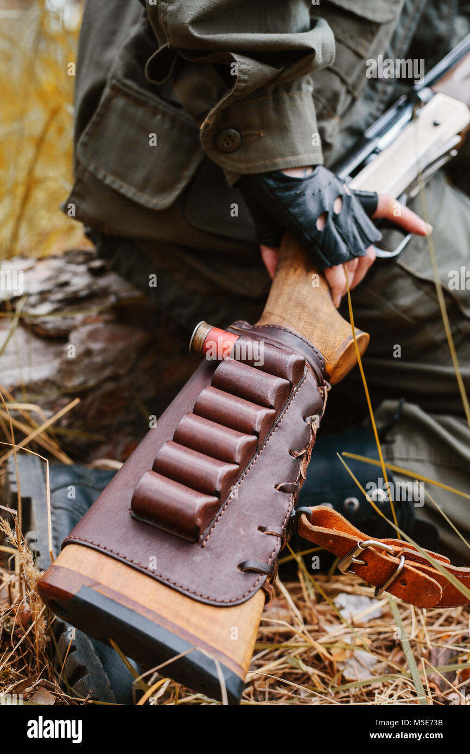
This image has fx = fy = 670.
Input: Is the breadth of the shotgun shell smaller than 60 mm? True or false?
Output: true
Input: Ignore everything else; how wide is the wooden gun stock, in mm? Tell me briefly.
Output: 119 mm
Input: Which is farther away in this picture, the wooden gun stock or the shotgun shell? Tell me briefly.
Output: Farther: the shotgun shell
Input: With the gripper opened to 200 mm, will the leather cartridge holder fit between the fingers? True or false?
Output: true
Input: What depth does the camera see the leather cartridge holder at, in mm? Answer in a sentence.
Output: I'd estimate 438 mm.
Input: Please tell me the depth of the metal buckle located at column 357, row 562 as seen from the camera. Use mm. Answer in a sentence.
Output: I'd estimate 492 mm.
